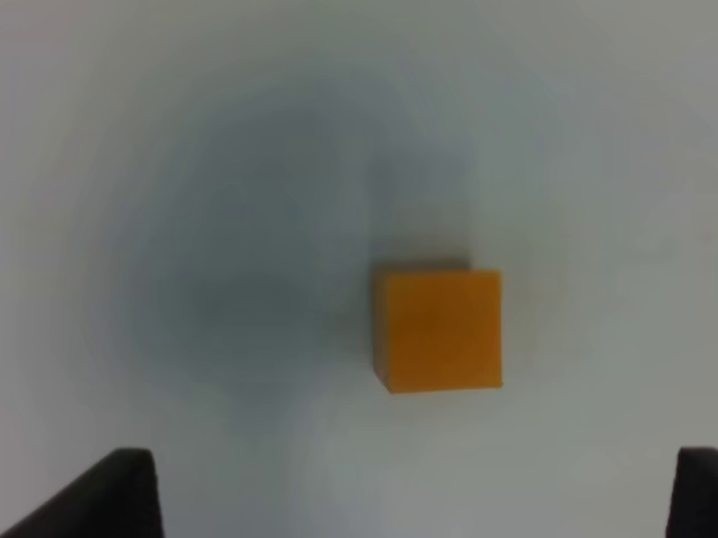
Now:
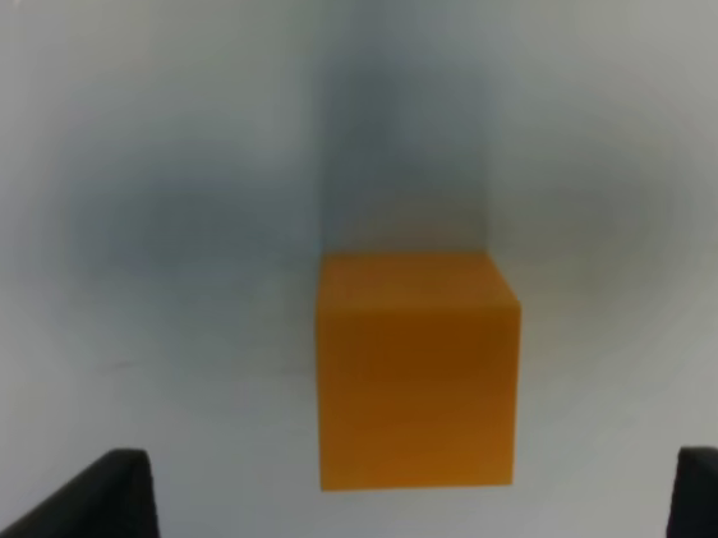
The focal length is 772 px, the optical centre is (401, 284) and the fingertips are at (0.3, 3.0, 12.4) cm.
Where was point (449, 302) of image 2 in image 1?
[456, 271]
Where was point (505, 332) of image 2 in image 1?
[491, 289]
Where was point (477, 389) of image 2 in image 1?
[475, 321]
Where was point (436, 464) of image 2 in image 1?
[452, 373]
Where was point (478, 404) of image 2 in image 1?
[476, 331]
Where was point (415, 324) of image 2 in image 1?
[438, 283]
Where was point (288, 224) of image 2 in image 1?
[349, 250]
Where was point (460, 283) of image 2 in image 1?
[459, 269]
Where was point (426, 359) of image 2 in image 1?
[444, 305]
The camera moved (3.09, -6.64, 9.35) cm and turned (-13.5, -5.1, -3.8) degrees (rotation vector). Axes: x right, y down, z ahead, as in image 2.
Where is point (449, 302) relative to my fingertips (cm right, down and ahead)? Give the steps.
Match in image 1: (456, 271)
Lens distortion: small
Corrected for the turn = (456, 271) rotated by (13.5, 5.1, 3.8) degrees = (536, 90)
Shift in y = 90 − 302 = -212 px
Pixels from centre = 90 − 284 = -194 px
Depth = (focal length × move down − pixels from centre × move ahead) / shift = (772 × (-6.64) − (-194) × 9.35) / (-212) = (-5126.08 − (-1813.9)) / (-212) = -3312.18 / (-212) = 15.6 cm
Right of the camera = (x − centre x) × depth / focal length = (449 − 401) × 15.6 / 772 = 1.0 cm
Down from the camera = (y − centre y) × depth / focal length = (302 − 284) × 15.6 / 772 = 0.4 cm
Offset = (right, down, depth) − fingertips = (1.0, 0.4, 15.6) − (0.3, 3.0, 12.4) = (0.7, -2.6, 3.2) cm
Is that point where the fingertips would close? no
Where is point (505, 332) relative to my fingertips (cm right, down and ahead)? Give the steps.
Match in image 1: (491, 289)
Lens distortion: small
Corrected for the turn = (491, 289) rotated by (13.5, 5.1, 3.8) degrees = (571, 111)
Shift in y = 111 − 332 = -221 px
Pixels from centre = 111 − 284 = -173 px
Depth = (focal length × move down − pixels from centre × move ahead) / shift = (772 × (-6.64) − (-173) × 9.35) / (-221) = (-5126.08 − (-1617.55)) / (-221) = -3508.53 / (-221) = 15.9 cm
Right of the camera = (x − centre x) × depth / focal length = (505 − 401) × 15.9 / 772 = 2.1 cm
Down from the camera = (y − centre y) × depth / focal length = (332 − 284) × 15.9 / 772 = 1.0 cm
Offset = (right, down, depth) − fingertips = (2.1, 1.0, 15.9) − (0.3, 3.0, 12.4) = (1.8, -2.0, 3.5) cm
Is that point where the fingertips would close? no
